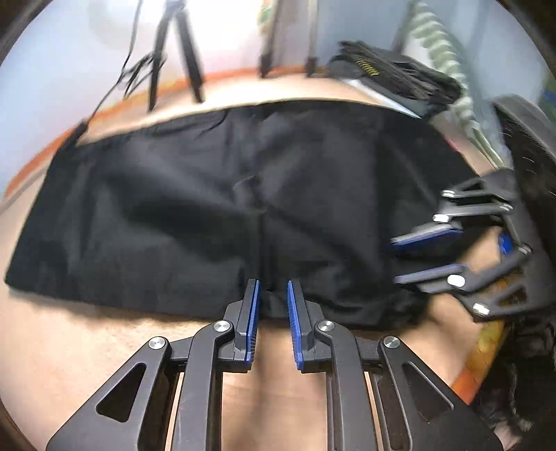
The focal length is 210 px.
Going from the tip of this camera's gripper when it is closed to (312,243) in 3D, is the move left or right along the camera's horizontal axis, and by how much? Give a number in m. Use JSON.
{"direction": "right", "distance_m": 0.026}

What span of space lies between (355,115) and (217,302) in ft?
0.889

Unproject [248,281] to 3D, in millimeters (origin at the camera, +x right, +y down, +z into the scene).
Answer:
(-14, 28, 114)

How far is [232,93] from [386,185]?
254mm

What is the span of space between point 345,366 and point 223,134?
0.699 ft

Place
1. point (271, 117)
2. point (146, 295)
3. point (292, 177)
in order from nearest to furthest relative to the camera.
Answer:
point (146, 295) → point (292, 177) → point (271, 117)

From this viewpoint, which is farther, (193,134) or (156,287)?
(193,134)

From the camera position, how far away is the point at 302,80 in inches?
13.67

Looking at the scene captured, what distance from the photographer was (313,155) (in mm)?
187

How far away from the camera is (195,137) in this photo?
0.629ft

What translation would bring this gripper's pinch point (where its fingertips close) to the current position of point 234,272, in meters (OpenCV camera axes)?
(-0.024, -0.010, -0.005)

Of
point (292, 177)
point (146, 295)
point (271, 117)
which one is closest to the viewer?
point (146, 295)

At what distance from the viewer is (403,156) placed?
0.215 metres

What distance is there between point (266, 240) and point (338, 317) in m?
0.067

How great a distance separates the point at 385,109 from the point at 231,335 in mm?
359

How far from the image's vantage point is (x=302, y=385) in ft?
0.334

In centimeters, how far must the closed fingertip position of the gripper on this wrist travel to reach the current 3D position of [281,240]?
3.0

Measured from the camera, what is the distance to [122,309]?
113 millimetres

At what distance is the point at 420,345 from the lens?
0.383 feet

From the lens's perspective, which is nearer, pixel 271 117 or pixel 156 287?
pixel 156 287

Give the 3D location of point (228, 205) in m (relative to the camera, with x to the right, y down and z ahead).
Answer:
(-0.031, -0.017, 0.142)

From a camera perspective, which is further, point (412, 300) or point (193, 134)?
point (193, 134)

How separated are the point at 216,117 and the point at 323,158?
0.130 meters

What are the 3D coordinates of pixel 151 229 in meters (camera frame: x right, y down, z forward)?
(-0.084, -0.001, 0.129)

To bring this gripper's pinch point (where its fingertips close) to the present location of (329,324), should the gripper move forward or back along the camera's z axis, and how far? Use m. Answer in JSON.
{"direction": "back", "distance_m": 0.055}

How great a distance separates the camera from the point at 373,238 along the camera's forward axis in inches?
5.91

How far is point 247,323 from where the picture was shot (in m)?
0.079
